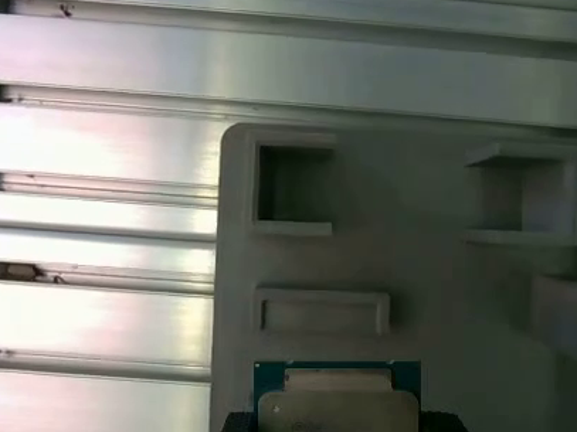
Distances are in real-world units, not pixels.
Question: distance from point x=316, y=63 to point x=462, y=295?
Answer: About 4.8 inches.

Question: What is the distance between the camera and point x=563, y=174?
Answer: About 8.3 inches.

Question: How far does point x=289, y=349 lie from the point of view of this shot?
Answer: About 9.5 inches.

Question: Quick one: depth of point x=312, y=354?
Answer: About 9.5 inches.

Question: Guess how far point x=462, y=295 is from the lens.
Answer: About 9.7 inches.

